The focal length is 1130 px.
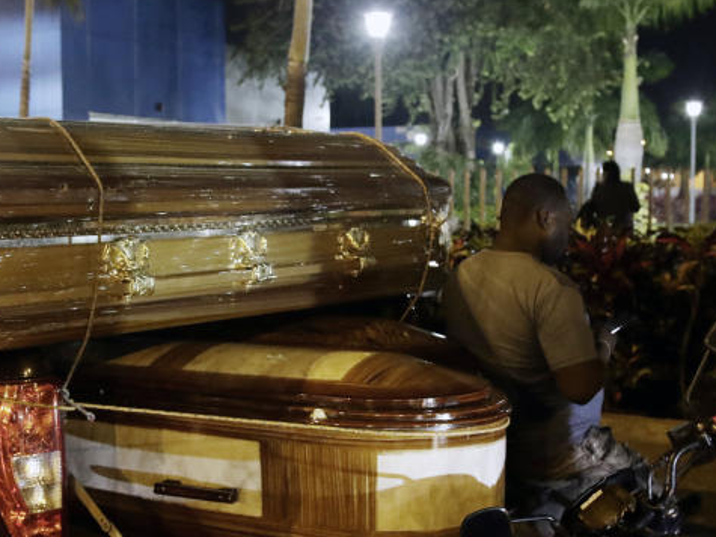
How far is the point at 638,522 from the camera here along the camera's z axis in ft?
9.07

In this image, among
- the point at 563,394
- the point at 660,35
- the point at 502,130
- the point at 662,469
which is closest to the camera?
the point at 662,469

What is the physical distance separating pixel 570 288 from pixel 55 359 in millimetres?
1588

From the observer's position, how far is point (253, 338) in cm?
365

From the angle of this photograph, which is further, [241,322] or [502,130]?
[502,130]

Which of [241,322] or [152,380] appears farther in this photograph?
[241,322]

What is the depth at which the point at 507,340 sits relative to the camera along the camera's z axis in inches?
144

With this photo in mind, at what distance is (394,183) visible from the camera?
4307mm

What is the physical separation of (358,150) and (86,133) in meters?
1.30

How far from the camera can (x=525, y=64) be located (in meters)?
30.6

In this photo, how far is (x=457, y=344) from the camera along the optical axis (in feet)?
12.2

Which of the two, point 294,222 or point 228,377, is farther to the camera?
point 294,222

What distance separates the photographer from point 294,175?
3812 millimetres

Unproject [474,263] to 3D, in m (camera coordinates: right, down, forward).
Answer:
(0.39, -0.02, 3.81)

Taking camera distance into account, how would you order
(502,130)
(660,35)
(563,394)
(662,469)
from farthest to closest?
(660,35) → (502,130) → (563,394) → (662,469)

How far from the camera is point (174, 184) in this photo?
3307mm

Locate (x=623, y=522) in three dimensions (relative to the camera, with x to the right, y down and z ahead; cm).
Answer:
(63, 61, 273)

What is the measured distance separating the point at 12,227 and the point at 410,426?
113 cm

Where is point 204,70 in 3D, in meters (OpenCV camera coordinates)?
(-3.60, -4.62, 26.33)

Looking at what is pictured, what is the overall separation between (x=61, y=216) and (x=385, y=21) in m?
11.3

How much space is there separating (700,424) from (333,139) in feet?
6.13

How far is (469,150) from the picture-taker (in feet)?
109

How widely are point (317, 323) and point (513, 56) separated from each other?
27471mm
